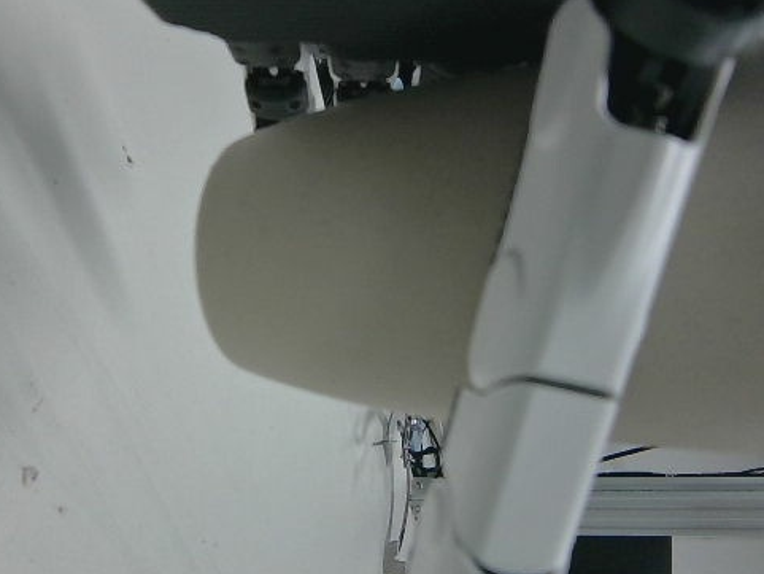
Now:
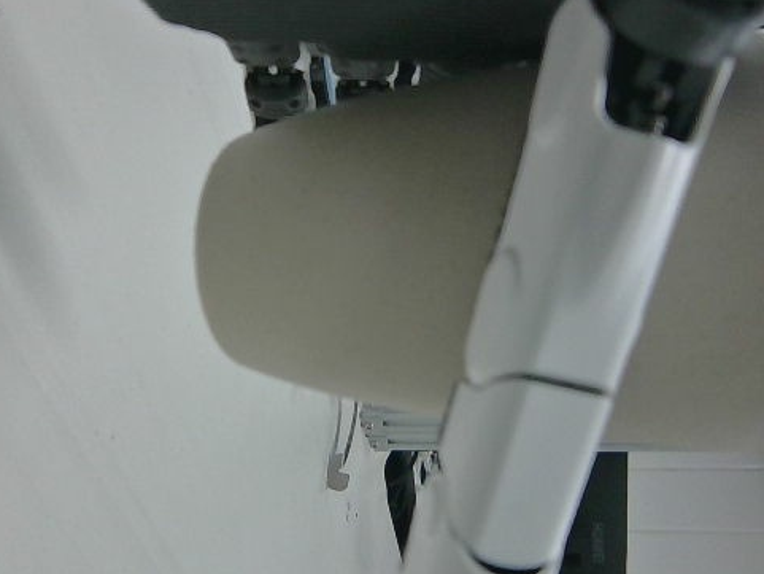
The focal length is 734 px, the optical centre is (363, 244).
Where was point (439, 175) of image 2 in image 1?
moved
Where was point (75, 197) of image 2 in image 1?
[184, 323]
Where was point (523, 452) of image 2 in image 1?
moved
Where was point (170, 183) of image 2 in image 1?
hidden
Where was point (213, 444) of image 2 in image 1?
[290, 542]
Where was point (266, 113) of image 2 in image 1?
on the gripper
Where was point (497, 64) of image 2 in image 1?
on the gripper
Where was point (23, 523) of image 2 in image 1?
out of view
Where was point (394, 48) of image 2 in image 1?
on the gripper
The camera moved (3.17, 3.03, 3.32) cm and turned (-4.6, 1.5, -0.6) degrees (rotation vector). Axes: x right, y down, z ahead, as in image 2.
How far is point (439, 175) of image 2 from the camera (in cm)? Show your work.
Same point in image 1: it moved, so can't triangulate
Depth ≈ 11.2 cm
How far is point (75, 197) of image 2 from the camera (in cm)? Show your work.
Same point in image 1: (184, 323)
Lens distortion: small
Corrected for the turn = (184, 323) rotated by (4.6, -1.5, 0.6) degrees = (164, 262)
Parallax in x = 164 - 75 = 89 px
Pixels from centre = 164 - 363 = -199 px
Depth = (focal length * move right - pixels from centre * move ahead) / parallax = (734 * 3.17 - (-199) * 3.32) / 89 = (2326.78 - (-660.68)) / 89 = 2987.46 / 89 = 33.6 cm
